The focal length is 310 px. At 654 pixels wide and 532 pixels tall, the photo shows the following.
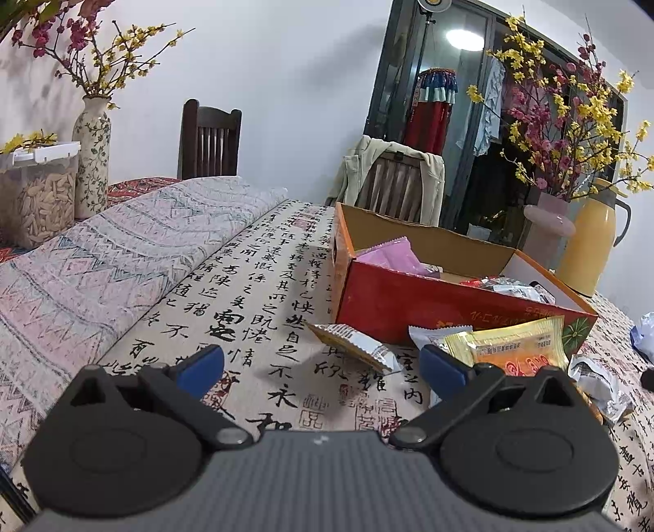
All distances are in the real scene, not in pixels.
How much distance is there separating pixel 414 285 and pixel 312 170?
1776 millimetres

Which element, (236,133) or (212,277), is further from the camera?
(236,133)

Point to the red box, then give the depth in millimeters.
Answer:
(428,303), 241 millimeters

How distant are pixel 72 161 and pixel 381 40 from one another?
6.859 ft

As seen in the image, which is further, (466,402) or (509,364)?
(509,364)

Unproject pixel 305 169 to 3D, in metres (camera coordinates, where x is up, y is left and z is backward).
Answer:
(0.644, 0.108, -1.865)

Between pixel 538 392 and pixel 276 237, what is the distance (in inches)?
16.61

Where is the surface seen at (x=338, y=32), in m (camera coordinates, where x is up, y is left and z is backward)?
(1.544, -0.104, -1.529)

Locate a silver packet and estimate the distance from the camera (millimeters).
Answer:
(355, 343), 182 millimeters

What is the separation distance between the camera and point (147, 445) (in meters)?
0.049

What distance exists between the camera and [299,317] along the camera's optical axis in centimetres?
27.6

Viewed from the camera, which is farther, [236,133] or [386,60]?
[386,60]

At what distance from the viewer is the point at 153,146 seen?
0.678 meters

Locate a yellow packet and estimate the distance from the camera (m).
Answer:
[511,348], 0.210 m

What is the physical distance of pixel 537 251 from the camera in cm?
61.2

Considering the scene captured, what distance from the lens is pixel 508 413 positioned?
6.1 centimetres

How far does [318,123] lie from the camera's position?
5.812ft

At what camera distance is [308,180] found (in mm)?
1898

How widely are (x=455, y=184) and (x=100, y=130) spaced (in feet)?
7.249

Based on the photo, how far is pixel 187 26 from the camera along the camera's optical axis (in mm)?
588
